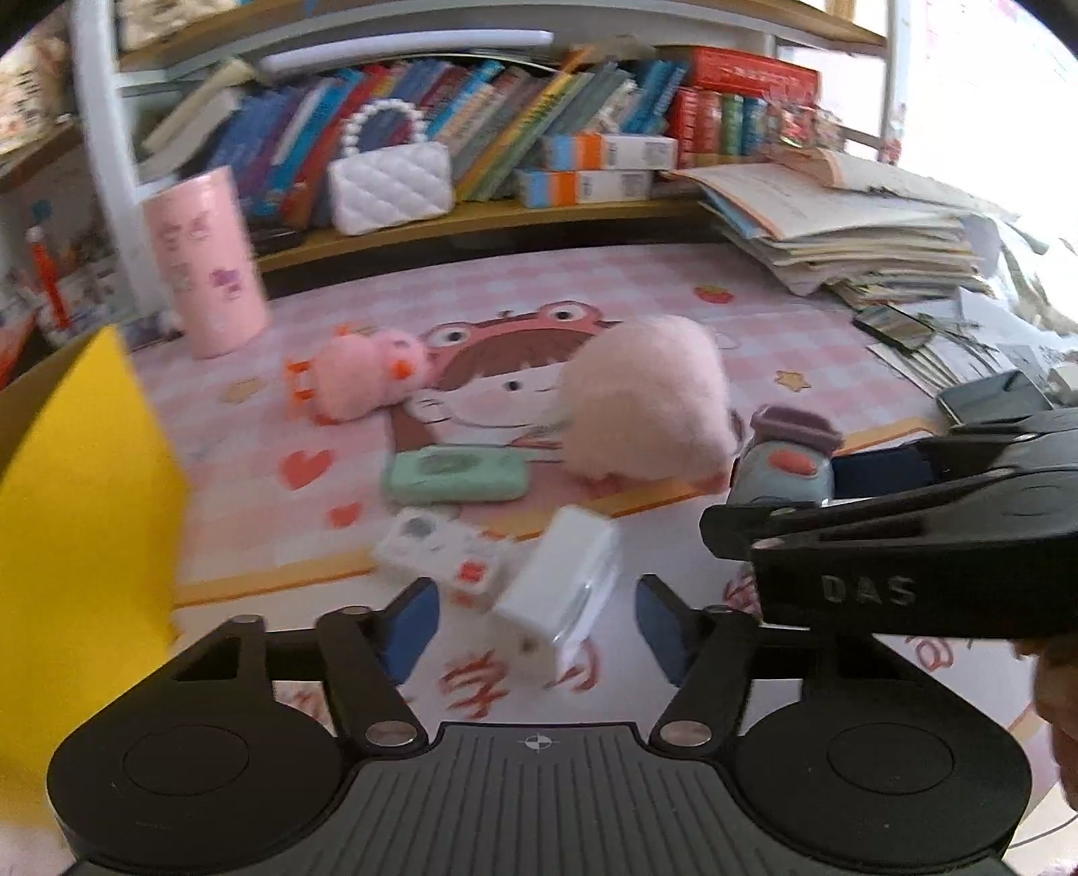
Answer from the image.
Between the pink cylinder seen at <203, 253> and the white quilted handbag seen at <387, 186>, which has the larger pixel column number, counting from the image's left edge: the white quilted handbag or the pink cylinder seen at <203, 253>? the white quilted handbag
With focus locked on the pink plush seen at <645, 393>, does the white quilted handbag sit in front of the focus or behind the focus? behind the focus
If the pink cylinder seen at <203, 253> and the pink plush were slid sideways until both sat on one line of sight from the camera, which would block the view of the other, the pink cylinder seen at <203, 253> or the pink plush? the pink plush
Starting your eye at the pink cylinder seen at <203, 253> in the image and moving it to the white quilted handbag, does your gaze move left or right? right
